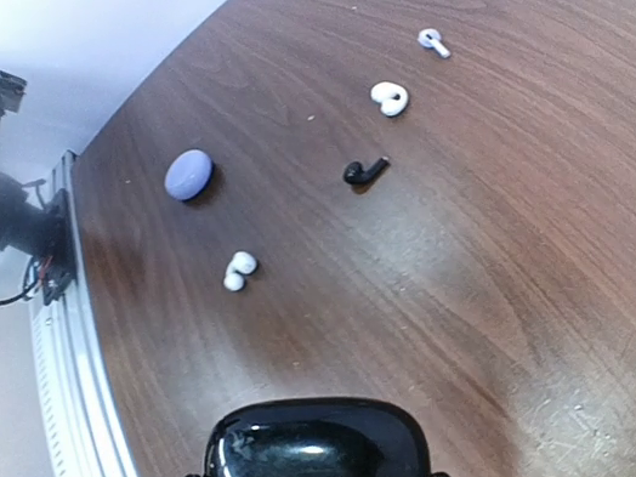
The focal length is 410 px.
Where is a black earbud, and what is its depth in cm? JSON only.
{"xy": [358, 177], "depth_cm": 26.9}
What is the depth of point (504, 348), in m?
0.193
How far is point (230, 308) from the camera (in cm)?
29.3
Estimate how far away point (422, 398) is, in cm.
20.6
